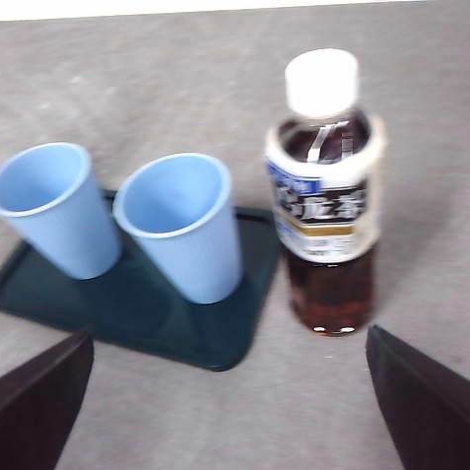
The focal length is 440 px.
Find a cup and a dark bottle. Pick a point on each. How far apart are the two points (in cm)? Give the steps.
Cup: pixel (42, 191), depth ≈ 39.8 cm
Dark bottle: pixel (325, 152), depth ≈ 21.4 cm
Gap across the image ≈ 21.3 cm
Depth gap = 39.8 - 21.4 = 18.4 cm
Straight-line distance = √(gap across the image² + depth gap²) = √(21.3² + 18.4²) = 28.1 cm
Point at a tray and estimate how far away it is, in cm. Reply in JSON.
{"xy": [128, 305], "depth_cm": 39.1}
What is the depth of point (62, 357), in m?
0.102
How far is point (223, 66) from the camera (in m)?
0.624
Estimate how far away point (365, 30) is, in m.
0.612
